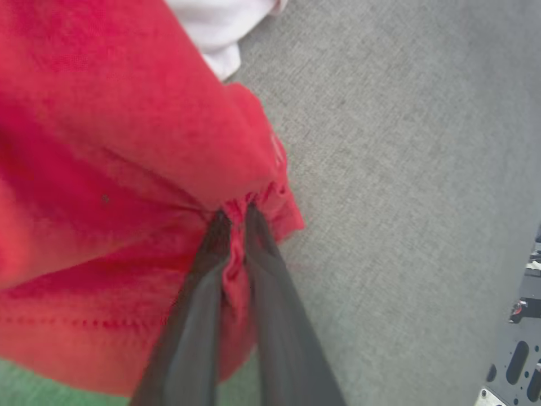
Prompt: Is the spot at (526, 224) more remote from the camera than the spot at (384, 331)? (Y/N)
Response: Y

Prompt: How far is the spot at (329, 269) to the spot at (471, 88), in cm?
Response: About 10.7 centimetres.

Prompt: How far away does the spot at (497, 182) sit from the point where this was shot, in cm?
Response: Around 13.3 centimetres.

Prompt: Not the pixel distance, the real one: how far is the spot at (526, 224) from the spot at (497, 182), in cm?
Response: roughly 2.9 centimetres

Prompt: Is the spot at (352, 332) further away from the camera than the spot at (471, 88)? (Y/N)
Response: N

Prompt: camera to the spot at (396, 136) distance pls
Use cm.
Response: I'd estimate 11.2 centimetres.

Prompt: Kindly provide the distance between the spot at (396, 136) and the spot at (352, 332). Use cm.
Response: 7.7 centimetres or so.

